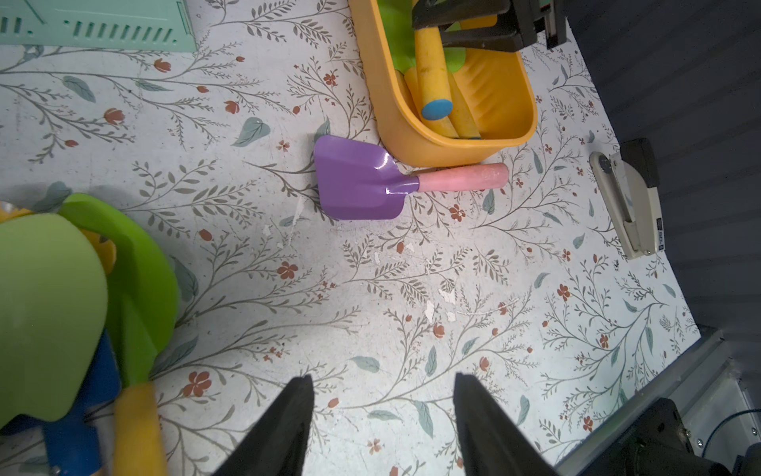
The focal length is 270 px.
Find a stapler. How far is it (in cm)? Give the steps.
Pixel: (627, 171)
Edge pixels: (619, 152), (654, 252)
Span in pixels = √((654 − 619)² + (252 − 152)²) = 106 px
Actual span ≈ 13.3 cm
Depth = focal length × actual span ÷ span in pixels = 270 × 13.3 ÷ 106 = 33.9 cm
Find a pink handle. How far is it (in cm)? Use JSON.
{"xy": [474, 177], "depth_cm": 26.7}
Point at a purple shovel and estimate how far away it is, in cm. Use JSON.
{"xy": [363, 185], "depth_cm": 24.4}
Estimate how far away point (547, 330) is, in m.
0.291
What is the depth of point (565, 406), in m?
0.275
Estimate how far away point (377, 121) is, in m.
0.261
